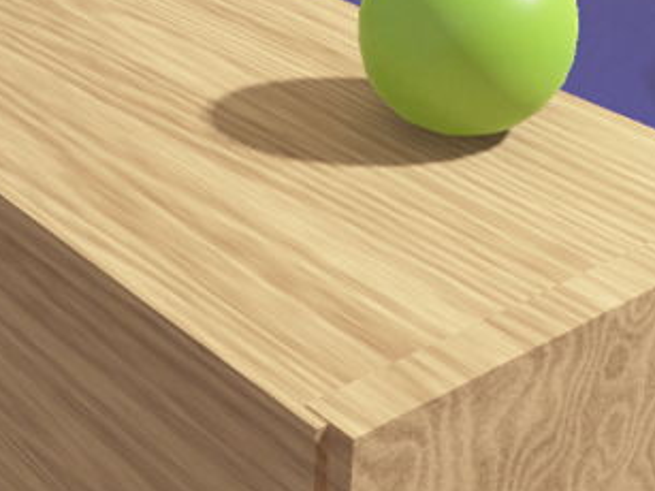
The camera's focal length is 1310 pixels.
- depth at pixel (x=58, y=229): 34.0 centimeters
- estimated depth of pixel (x=395, y=62): 37.4 centimeters
- depth diff pixel (x=564, y=67) - pixel (x=525, y=357): 8.2 centimeters
- pixel (x=11, y=334) distance from pixel (x=525, y=357): 16.0 centimeters
- Euclidean pixel (x=58, y=229)–pixel (x=237, y=227): 4.6 centimeters
- pixel (x=237, y=227)/pixel (x=540, y=120) closer to camera: Pixel (x=237, y=227)
- distance from camera to pixel (x=11, y=334): 38.0 centimeters
- distance pixel (x=540, y=120) to pixel (x=564, y=67): 3.5 centimeters
